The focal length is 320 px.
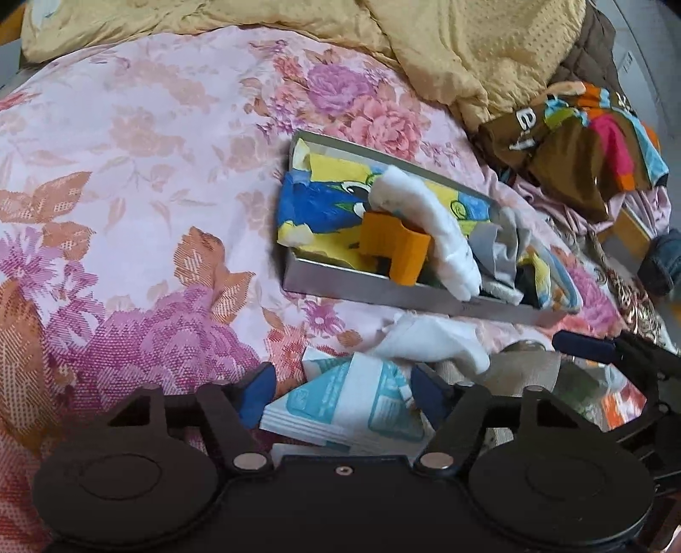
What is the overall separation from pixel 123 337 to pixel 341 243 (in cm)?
21.4

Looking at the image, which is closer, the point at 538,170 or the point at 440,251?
the point at 440,251

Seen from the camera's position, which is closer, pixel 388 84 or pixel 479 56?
pixel 388 84

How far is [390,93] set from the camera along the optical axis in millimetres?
488

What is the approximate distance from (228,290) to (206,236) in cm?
3.6

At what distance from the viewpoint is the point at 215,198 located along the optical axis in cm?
20.6

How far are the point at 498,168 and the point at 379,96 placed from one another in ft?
0.943

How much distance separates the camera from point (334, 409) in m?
0.128

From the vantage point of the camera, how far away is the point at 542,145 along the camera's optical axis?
50.2 cm

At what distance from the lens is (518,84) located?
0.522m

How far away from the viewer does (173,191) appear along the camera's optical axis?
0.178m

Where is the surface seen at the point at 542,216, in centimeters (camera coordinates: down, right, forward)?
(-15.0, 38.7, 52.4)

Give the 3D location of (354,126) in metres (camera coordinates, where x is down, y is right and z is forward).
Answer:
(-0.256, 0.015, 0.443)

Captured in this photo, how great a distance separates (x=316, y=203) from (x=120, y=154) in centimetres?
20.5

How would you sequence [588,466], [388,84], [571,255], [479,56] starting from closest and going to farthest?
[588,466] → [571,255] → [388,84] → [479,56]

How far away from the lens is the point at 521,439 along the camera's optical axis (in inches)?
2.44

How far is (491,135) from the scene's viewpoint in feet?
1.690
